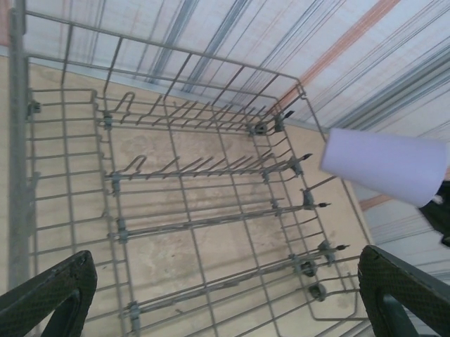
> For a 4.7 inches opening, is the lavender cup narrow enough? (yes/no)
Yes.
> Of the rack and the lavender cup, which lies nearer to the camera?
The lavender cup.
